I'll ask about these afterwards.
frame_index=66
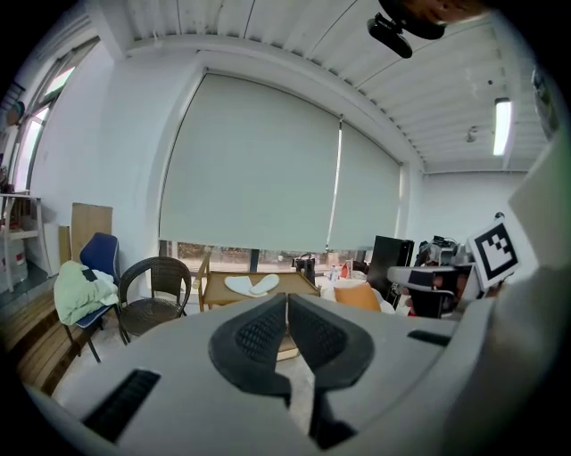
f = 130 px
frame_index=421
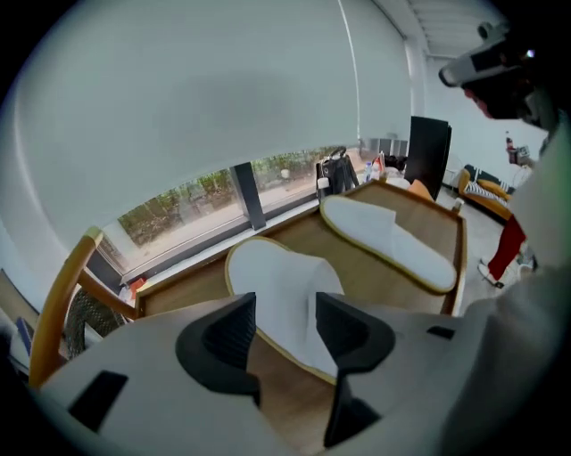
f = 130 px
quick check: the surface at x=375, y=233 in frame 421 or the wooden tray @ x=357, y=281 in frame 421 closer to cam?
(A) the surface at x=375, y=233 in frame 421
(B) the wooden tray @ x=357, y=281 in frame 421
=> B
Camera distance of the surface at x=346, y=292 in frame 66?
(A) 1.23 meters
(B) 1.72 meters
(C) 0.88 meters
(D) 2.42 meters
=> A
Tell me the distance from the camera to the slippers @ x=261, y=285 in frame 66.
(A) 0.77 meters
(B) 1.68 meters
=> A
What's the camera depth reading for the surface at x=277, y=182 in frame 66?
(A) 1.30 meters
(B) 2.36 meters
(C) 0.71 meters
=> A
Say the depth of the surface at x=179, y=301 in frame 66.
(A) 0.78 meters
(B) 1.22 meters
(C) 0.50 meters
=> A
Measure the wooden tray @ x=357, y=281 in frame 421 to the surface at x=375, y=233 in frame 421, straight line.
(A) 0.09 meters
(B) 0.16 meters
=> A
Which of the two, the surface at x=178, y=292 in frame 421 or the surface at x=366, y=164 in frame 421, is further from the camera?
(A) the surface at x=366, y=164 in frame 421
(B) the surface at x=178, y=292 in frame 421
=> A
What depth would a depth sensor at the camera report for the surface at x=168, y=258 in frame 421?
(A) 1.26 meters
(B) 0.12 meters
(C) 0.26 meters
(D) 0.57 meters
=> D
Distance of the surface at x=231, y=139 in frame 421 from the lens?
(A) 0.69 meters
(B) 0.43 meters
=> B
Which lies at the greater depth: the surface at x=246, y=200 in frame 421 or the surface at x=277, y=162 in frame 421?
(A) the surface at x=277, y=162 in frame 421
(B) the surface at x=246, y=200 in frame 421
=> A
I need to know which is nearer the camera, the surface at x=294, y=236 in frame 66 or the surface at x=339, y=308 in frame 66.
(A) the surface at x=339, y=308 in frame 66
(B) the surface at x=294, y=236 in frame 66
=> A
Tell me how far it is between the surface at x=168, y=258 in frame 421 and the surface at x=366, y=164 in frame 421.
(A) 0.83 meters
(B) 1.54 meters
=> B
